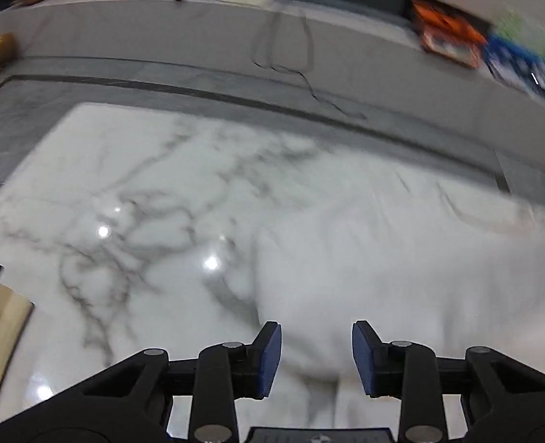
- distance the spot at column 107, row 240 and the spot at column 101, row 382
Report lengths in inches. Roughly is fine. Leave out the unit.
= 10
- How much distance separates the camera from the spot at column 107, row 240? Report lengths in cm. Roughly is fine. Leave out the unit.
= 31
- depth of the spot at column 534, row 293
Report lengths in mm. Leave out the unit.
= 326
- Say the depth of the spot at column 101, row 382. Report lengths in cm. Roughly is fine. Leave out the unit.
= 8
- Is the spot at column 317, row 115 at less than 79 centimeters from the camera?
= No.
